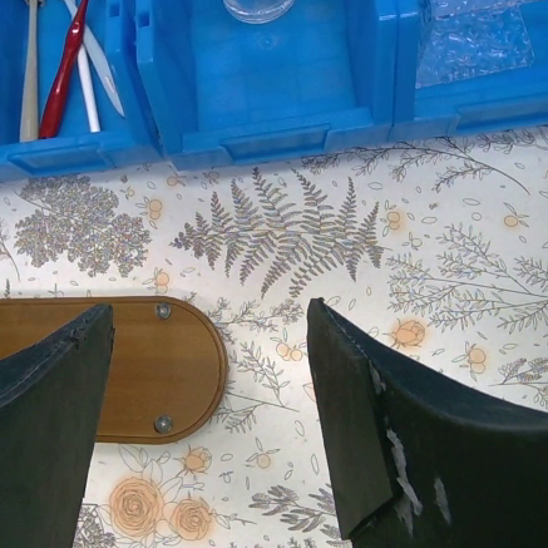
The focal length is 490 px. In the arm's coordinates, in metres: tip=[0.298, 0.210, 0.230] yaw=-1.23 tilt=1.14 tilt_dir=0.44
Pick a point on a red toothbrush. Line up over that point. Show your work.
Red toothbrush: at (58, 97)
Spot straight below the gripper: (275, 353)
Offset right in the picture ~ -0.173 m
Offset up in the picture ~ 0.211 m
Picture right, in the arm's axes = (cos(yaw), sin(yaw)) = (cos(-1.23), sin(-1.23)) = (0.334, -0.942)
Picture up, in the arm's axes = (-sin(yaw), cos(yaw)) = (0.942, 0.334)
Move = offset right * picture right + offset up * picture up = -0.173 * (0.334, -0.942) + 0.211 * (0.942, 0.334) = (0.141, 0.233) m
New position = tip + move = (0.298, 0.210) + (0.141, 0.233) = (0.439, 0.443) m
Length of the move = sqrt(0.141**2 + 0.233**2) = 0.272 m
Already lined up (within 0.02 m)? 0.272 >= 0.02, so no
